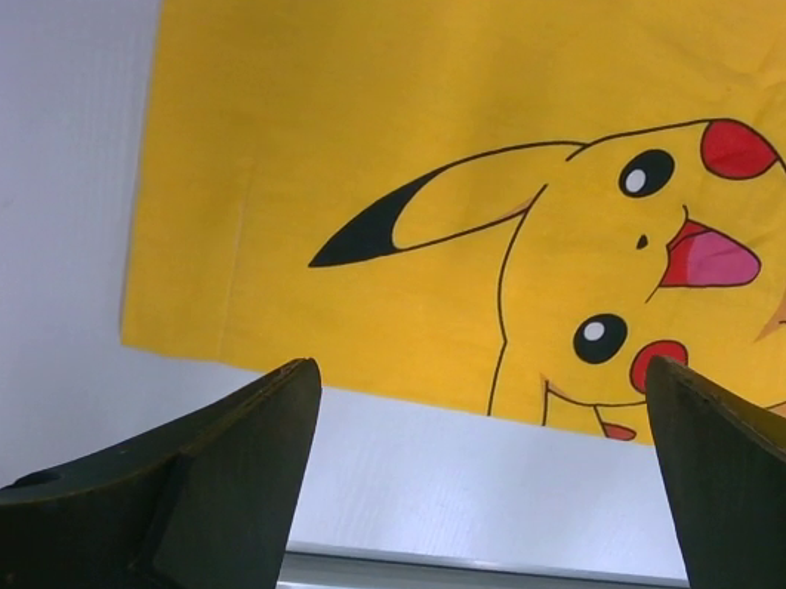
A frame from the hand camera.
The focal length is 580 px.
Question: What is the depth gap between the gripper fingertips and the yellow cloth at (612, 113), along the approach direction only? No need to be exact.
Answer: 15 centimetres from the fingertips.

Question: how much to nudge the hand left or right for the yellow cloth
No need to be exact.
Answer: Around 6 centimetres to the right.

